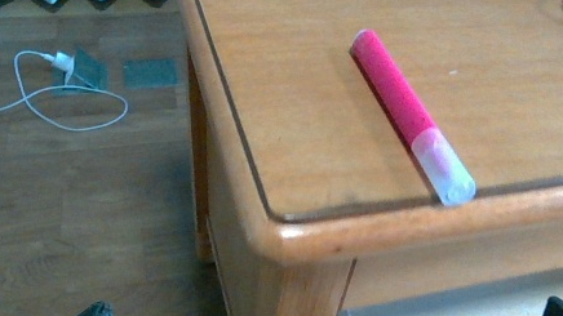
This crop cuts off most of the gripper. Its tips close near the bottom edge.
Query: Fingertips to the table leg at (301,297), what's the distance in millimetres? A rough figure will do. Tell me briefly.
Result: 171 mm.
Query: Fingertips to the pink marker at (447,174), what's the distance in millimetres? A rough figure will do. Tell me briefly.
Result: 146 mm.
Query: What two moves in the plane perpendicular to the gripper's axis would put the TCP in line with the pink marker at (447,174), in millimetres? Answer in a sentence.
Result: Go 66 mm to the right and 28 mm down.
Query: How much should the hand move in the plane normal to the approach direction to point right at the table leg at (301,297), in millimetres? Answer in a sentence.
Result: The in-plane displacement from the gripper axis to the table leg at (301,297) amounts to 5 mm to the right and 103 mm down.
